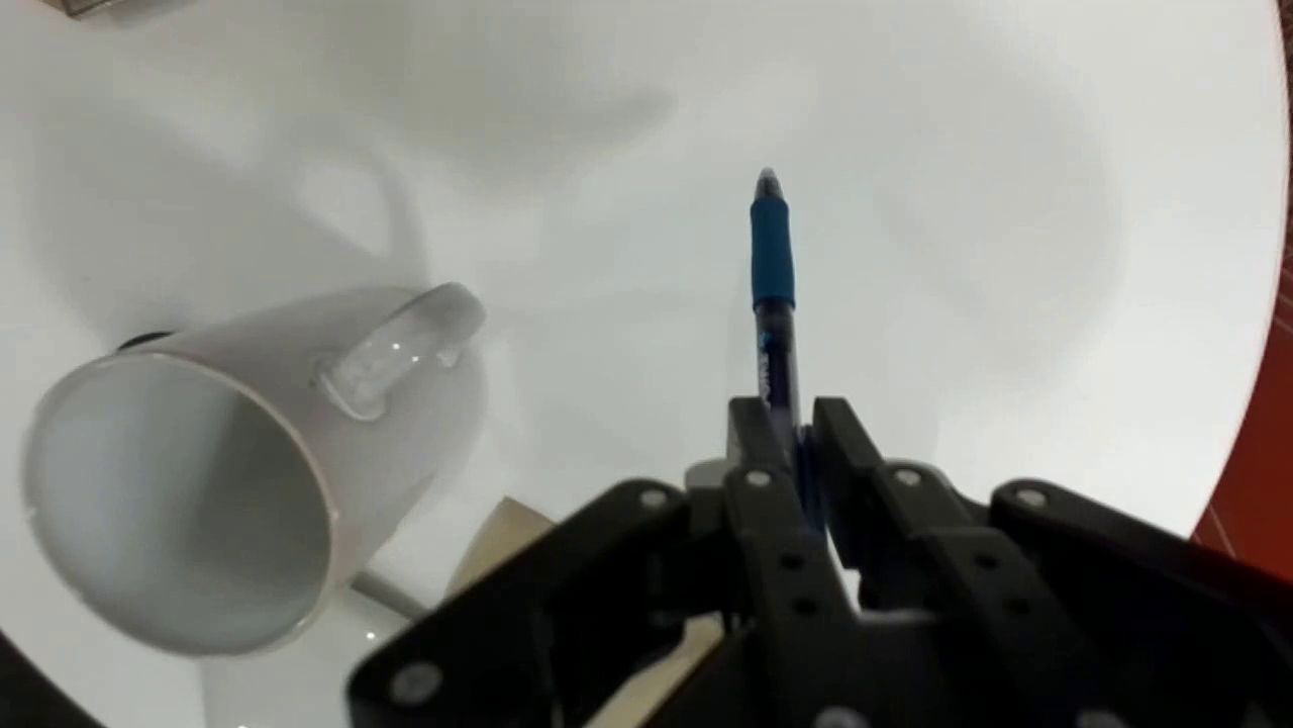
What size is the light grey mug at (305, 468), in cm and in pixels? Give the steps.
True size ≈ 14.8 cm
Opposite edges: (37, 539), (480, 423)
Size in pixels = √((480 - 37)² + (539 - 423)²) = 458 px
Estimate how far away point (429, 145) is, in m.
0.282
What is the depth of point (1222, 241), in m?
0.276
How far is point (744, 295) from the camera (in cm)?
29.0
